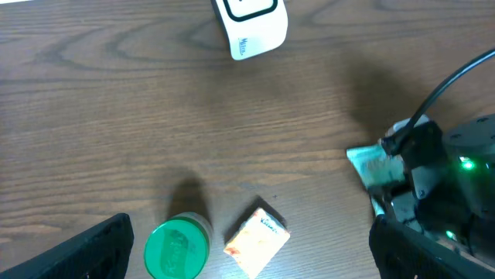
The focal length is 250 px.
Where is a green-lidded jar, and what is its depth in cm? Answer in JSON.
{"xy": [179, 240], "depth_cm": 25.8}
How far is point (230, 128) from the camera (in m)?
0.370
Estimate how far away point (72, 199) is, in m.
0.337
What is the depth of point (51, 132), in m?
0.351
